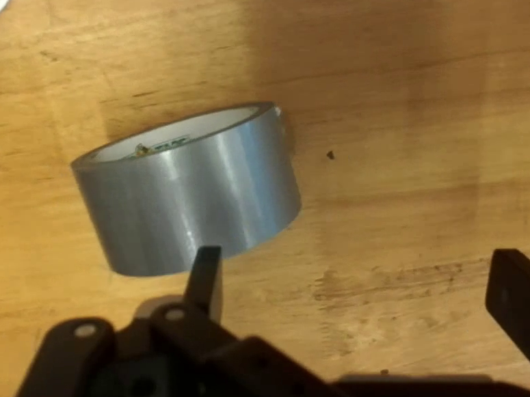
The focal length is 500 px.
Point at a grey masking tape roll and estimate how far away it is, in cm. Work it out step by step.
Pixel: (193, 204)
Opposite edges: (93, 224), (290, 161)
Span in the image = √((290 − 93)² + (224 − 161)²) = 207 px
Physical span ≈ 8.9 cm
Distance = focal length × physical span / span in the image = 500 × 8.9 / 207 = 21.5 cm
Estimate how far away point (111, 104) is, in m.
0.26
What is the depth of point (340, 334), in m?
0.30
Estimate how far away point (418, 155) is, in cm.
27.0
